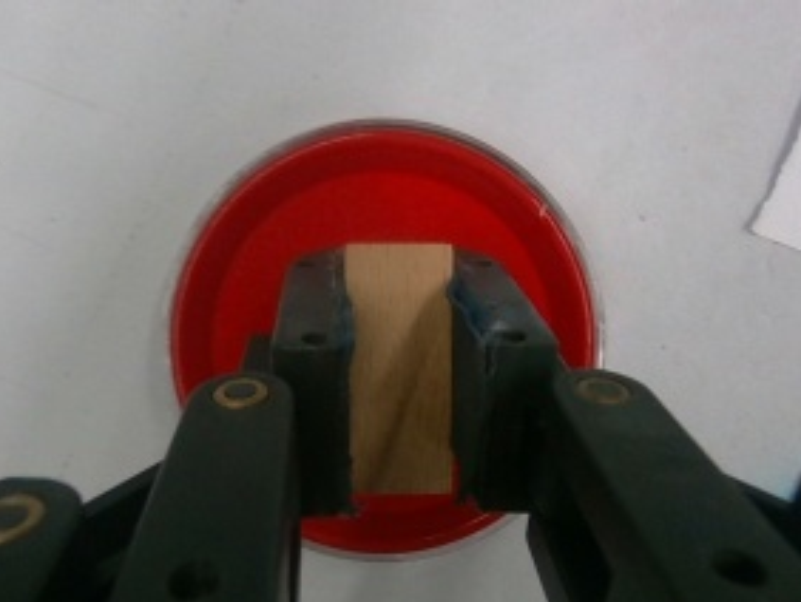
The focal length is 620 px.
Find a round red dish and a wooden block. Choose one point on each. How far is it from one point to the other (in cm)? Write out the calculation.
Round red dish: pixel (390, 183), depth ≈ 11.1 cm
Wooden block: pixel (396, 274), depth ≈ 9.3 cm
Difference across the image ≈ 1.8 cm
Depth difference = 11.1 - 9.3 = 1.8 cm
Total distance = √(difference across the image² + depth difference²) = √(1.8² + 1.8²) = 2.5 cm
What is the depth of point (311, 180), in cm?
11.1
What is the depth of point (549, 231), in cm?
10.8
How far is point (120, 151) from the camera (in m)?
0.13
